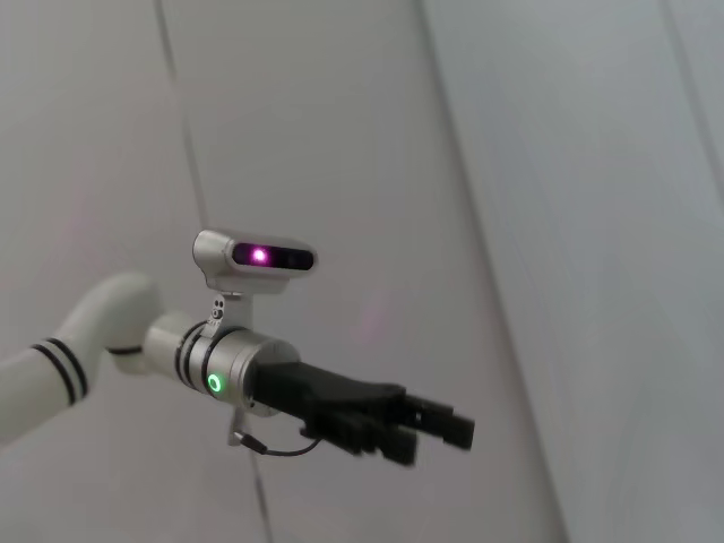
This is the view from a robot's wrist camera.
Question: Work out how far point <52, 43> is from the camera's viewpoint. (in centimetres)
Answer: It's about 81.3 cm away.

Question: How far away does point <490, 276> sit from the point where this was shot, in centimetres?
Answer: 92.1 cm from the camera.

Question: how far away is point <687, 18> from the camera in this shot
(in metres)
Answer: Roughly 0.617 m.

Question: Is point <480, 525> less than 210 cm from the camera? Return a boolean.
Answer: true

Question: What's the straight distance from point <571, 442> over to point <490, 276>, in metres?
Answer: It comes to 0.234 m.

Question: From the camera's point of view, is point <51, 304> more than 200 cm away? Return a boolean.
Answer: false

